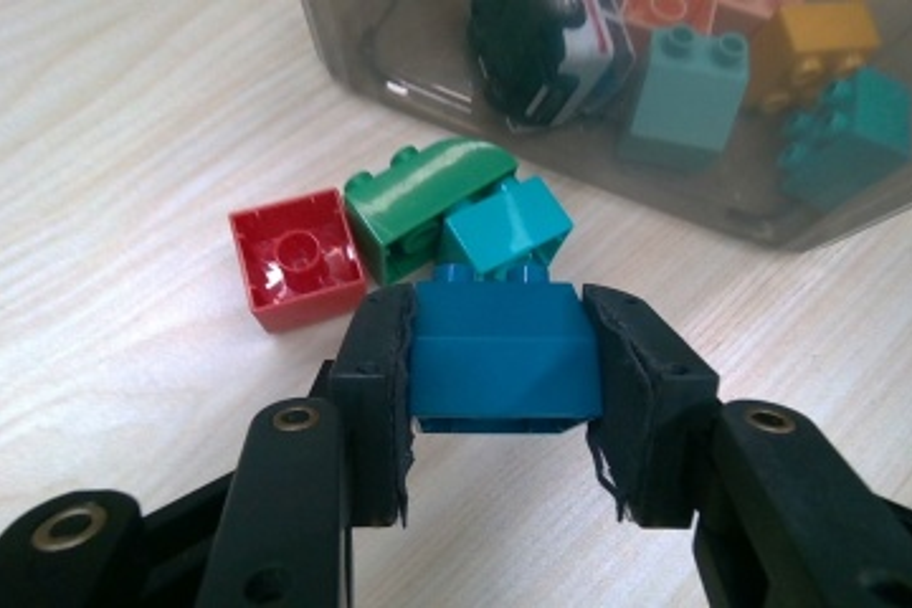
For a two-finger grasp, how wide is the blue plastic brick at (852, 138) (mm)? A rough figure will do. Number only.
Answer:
36
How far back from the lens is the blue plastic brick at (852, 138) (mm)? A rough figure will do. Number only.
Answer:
135
